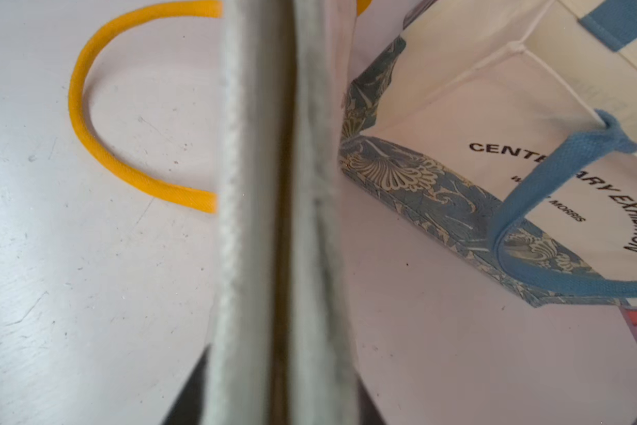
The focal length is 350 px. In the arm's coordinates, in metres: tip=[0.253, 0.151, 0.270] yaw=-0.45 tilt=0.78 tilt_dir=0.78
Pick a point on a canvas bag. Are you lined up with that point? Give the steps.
Canvas bag: at (496, 76)
Spot straight below the gripper: (189, 291)
Error right in the picture ≈ 0.144 m
Error up in the picture ≈ 0.124 m
Picture right, in the arm's axes = (cos(yaw), sin(yaw)) = (cos(-0.45), sin(-0.45)) = (0.900, -0.435)
Picture up, in the arm's axes = (-sin(yaw), cos(yaw)) = (0.435, 0.900)
Move = error right * picture right + error up * picture up = 0.144 * (0.900, -0.435) + 0.124 * (0.435, 0.900) = (0.184, 0.049) m
Goal = tip + move = (0.253, 0.151) + (0.184, 0.049) = (0.437, 0.200) m
Distance to move = sqrt(0.184^2 + 0.049^2) = 0.190 m
Lined up (within 0.02 m)? 0.190 >= 0.02, so no
